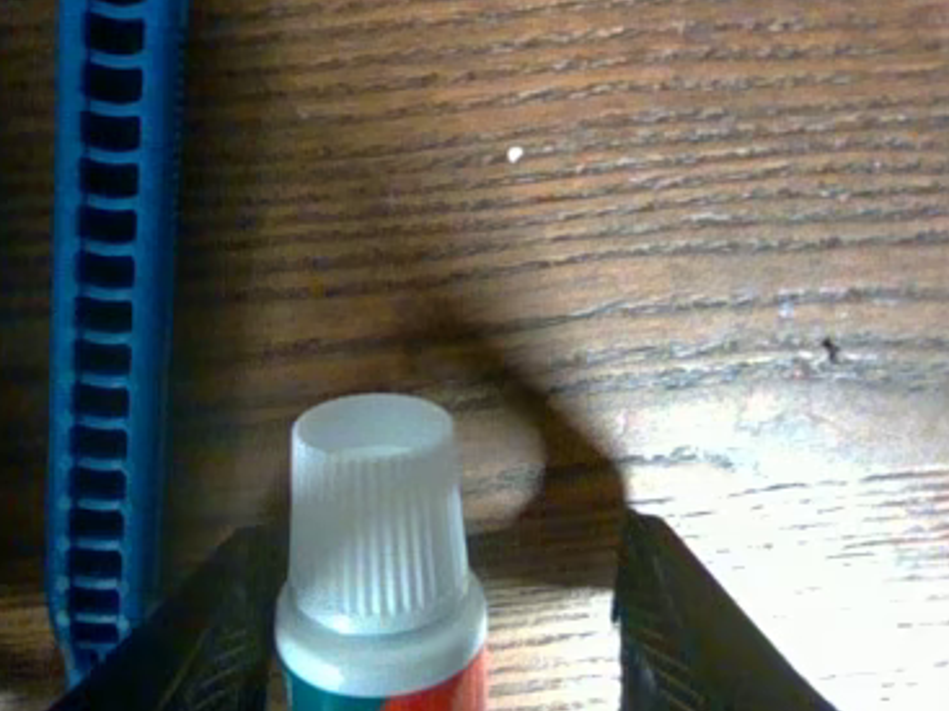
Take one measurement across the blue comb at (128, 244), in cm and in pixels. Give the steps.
True span ≈ 1.1 cm
Endpoints: (55, 243), (174, 245)
Span in pixels = √((174 - 55)² + (245 - 243)²) = 119 px
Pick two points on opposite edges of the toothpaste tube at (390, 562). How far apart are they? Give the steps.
True span ≈ 1.8 cm
Endpoints: (288, 562), (466, 562)
Span in pixels = 466 - 288 = 178 px
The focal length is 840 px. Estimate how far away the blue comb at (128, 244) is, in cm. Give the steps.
Distance = focal length · true span / span in pixels = 840 · 1.1 / 119 = 7.8 cm
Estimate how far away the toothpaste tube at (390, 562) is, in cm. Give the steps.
Distance = focal length · true span / span in pixels = 840 · 1.8 / 178 = 8.5 cm
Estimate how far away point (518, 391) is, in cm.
9.5
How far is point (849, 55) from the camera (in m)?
0.091
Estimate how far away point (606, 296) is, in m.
0.094
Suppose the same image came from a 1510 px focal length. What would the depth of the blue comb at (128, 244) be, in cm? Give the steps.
Distance = focal length · true span / span in pixels = 1510 · 1.1 / 119 = 14.0 cm
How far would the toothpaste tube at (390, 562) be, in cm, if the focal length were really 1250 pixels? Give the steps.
Distance = focal length · true span / span in pixels = 1250 · 1.8 / 178 = 12.6 cm
